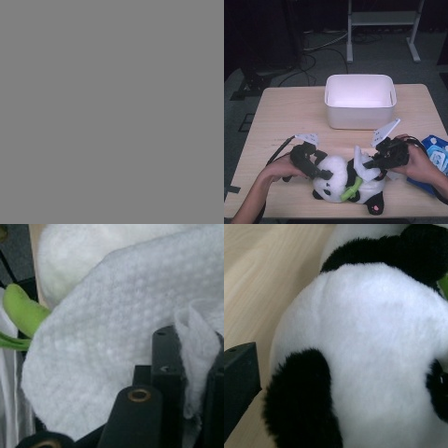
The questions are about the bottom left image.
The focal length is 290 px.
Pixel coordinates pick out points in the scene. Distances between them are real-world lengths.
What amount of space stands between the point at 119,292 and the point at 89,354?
0.095 ft

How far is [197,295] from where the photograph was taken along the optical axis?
4.66 inches

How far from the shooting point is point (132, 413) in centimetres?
6.5

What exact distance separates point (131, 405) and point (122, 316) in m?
0.06

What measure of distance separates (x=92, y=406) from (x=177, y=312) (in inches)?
2.00

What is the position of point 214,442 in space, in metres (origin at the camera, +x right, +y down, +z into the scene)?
(0.028, 0.030, 0.076)

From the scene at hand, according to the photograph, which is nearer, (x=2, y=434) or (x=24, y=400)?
(x=2, y=434)

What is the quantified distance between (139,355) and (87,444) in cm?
6.1

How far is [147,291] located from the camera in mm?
119

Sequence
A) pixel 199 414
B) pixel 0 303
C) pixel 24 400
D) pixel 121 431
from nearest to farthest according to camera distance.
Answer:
pixel 121 431 → pixel 199 414 → pixel 24 400 → pixel 0 303

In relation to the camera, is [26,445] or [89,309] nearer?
[26,445]

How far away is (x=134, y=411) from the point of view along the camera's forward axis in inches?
2.57

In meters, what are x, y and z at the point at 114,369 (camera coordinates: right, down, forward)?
(0.002, 0.014, 0.119)

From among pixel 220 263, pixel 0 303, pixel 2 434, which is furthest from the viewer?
pixel 0 303

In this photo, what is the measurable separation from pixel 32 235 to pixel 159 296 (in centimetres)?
23.6

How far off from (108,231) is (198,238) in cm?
6.9

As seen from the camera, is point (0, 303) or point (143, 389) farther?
point (0, 303)

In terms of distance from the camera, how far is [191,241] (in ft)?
0.38

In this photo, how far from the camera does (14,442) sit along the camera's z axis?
0.31 meters

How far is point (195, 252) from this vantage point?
114 millimetres

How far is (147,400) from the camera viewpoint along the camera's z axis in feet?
0.23

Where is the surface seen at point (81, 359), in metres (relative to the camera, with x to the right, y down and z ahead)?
(-0.012, 0.010, 0.122)

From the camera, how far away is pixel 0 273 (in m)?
1.19
